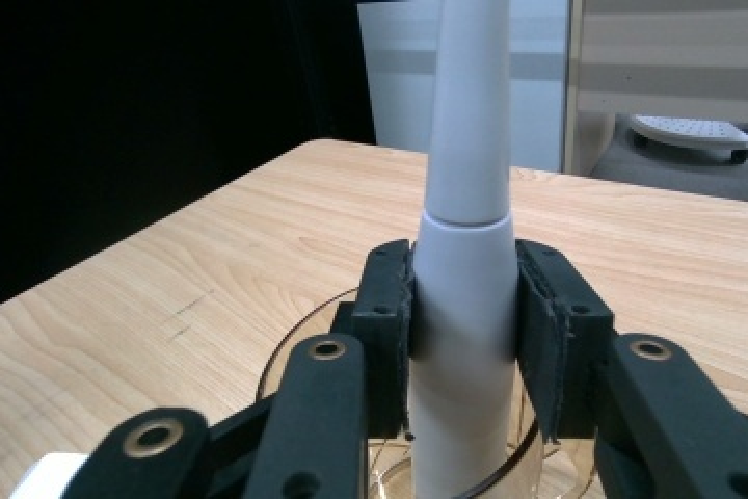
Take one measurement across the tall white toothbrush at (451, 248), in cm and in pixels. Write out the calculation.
True span ~ 1.9 cm
Endpoints: (416, 247), (514, 251)
Apparent span = sqrt((514 - 416)**2 + (251 - 247)**2) = 98 px
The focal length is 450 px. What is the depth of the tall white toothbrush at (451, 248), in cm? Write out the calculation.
Distance from the camera = focal length * true span / apparent span = 450 * 1.9 / 98 = 8.7 cm
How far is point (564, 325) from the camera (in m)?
0.075
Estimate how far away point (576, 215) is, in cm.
35.2
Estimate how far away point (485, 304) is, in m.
0.089
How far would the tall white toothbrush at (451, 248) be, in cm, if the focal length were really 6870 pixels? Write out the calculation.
Distance from the camera = focal length * true span / apparent span = 6870 * 1.9 / 98 = 133.2 cm
